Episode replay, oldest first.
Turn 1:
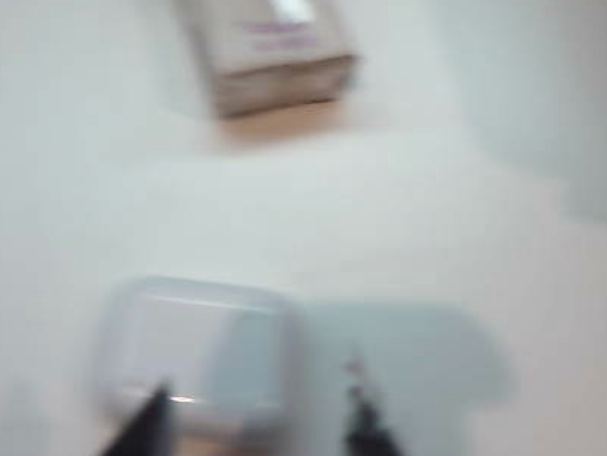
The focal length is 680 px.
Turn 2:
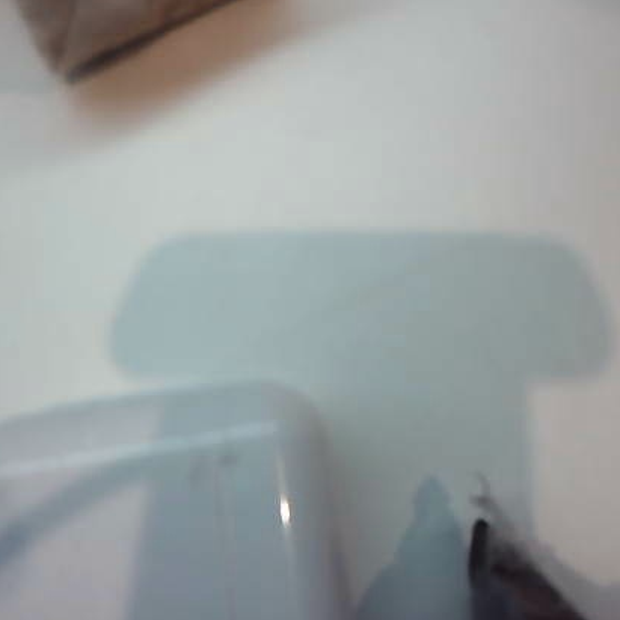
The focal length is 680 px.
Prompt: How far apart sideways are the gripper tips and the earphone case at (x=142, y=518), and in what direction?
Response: left by 0.8 centimetres

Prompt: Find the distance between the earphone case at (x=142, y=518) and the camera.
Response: 9.0 centimetres

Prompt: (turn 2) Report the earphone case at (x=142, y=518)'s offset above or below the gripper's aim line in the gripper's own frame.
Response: up by 0.8 centimetres

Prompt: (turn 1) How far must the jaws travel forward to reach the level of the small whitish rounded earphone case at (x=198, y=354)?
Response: 7.5 centimetres

